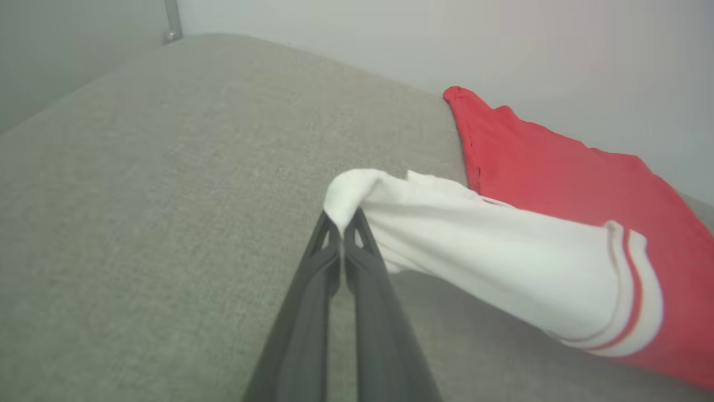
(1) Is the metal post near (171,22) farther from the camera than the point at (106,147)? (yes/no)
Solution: Yes.
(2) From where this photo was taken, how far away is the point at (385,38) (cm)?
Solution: 49.9cm.
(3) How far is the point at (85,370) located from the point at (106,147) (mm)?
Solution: 151mm.
